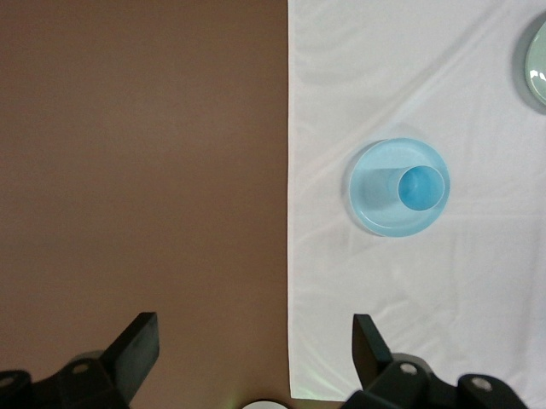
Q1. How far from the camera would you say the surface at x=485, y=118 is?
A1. 59.3 centimetres

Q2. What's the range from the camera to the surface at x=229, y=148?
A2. 61.6 centimetres

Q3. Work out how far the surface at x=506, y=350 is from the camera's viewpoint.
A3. 67.4 centimetres

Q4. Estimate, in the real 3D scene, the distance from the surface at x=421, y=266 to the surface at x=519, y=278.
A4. 19.4 centimetres

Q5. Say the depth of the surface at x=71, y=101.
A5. 60.9 centimetres

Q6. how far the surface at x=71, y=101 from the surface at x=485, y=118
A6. 75.9 centimetres

